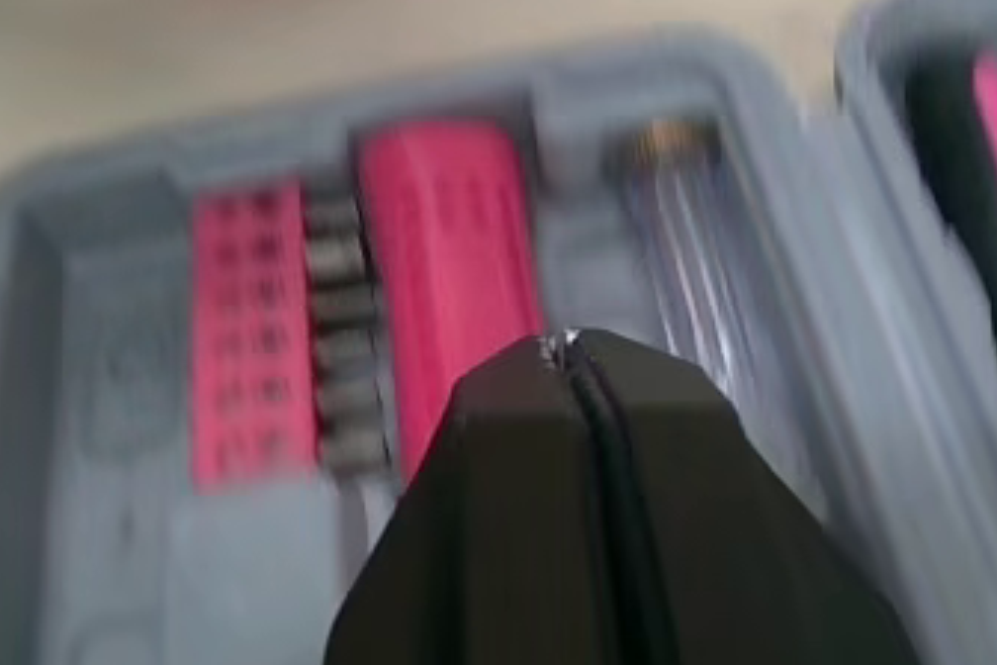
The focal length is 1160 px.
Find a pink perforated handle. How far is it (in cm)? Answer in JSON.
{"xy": [446, 197], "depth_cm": 16.0}
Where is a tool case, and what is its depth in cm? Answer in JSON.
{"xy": [117, 627], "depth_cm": 14.9}
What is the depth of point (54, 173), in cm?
17.3
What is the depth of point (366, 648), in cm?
6.4
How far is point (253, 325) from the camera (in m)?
0.16
